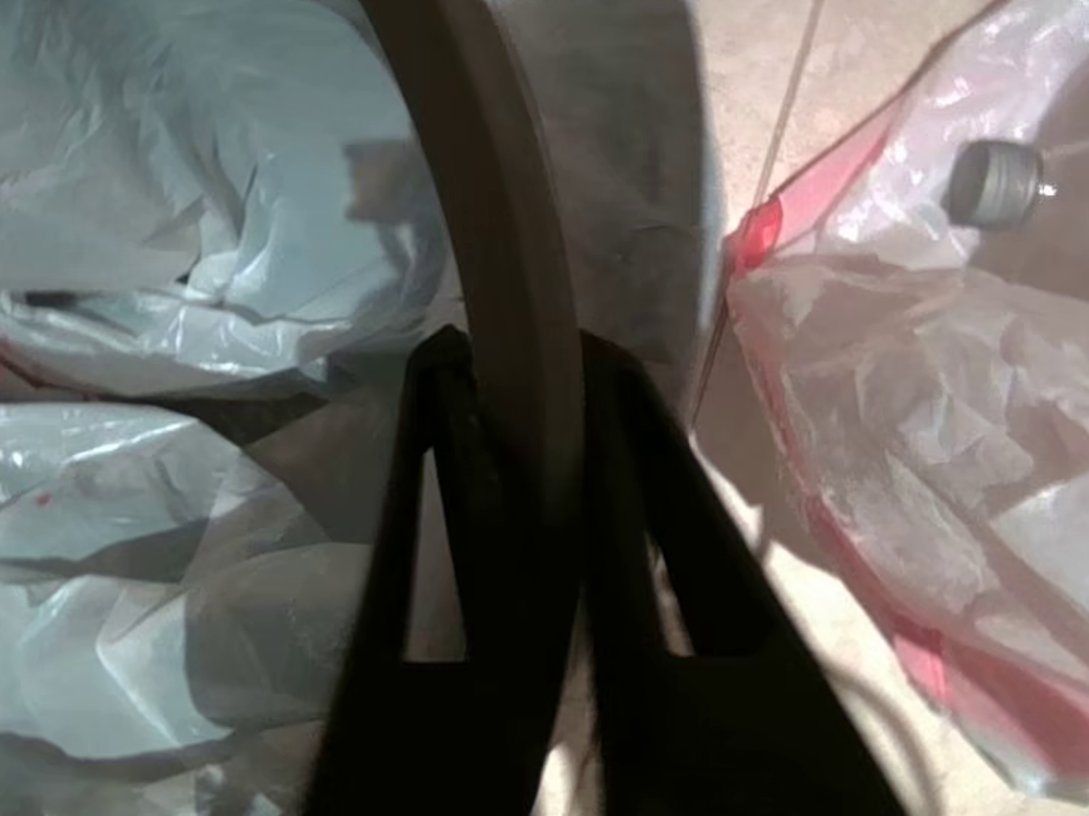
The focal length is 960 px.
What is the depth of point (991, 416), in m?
0.173
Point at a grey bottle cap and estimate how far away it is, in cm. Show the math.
Position in the image: (991, 199)
Edge pixels: (985, 229), (1004, 140)
Apparent size = √((1004 - 985)² + (229 - 140)²) = 91 px
Physical size ≈ 3.0 cm
Depth = focal length × physical size / apparent size = 960 × 3.0 / 91 = 31.6 cm
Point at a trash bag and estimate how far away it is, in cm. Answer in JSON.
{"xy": [1064, 497], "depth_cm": 15.3}
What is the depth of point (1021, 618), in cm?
17.1
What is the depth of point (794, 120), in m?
0.340
